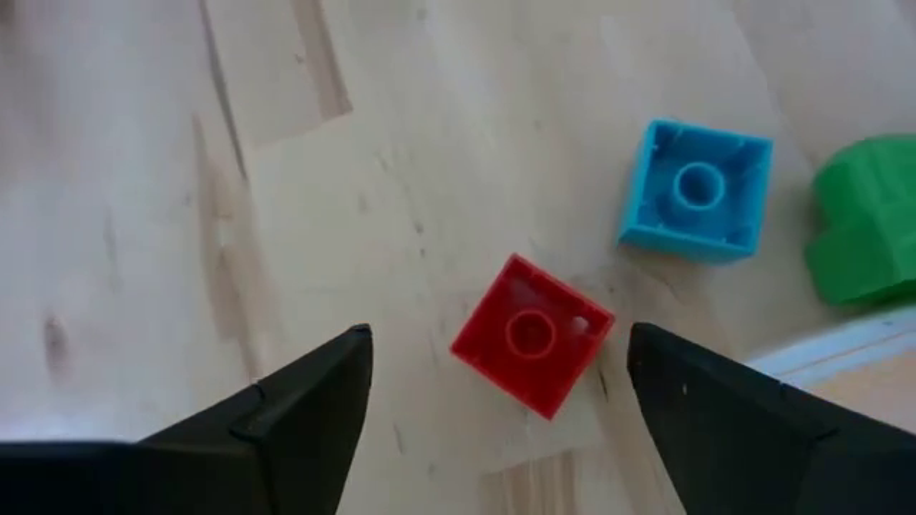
fingertips → the blue brick at [697, 190]: 6.8 cm
